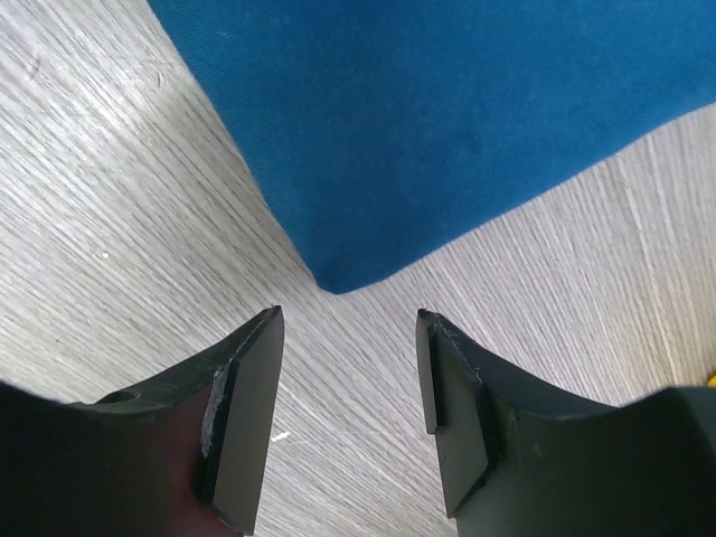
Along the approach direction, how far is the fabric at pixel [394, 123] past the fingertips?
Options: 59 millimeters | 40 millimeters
40 millimeters
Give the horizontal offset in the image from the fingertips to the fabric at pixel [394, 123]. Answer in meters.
right 0.013 meters
